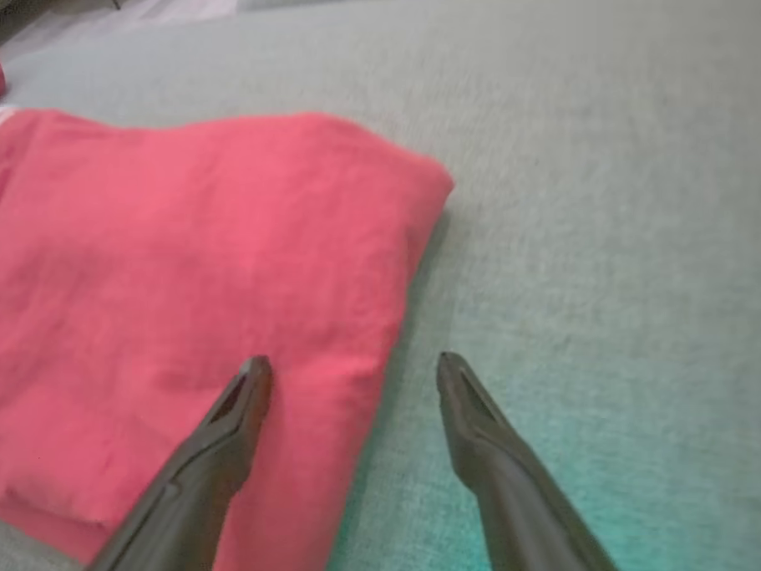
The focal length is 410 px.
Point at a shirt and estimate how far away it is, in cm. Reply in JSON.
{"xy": [145, 276], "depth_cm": 11.2}
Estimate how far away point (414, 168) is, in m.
0.126
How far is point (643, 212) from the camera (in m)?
0.131
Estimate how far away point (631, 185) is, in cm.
13.7
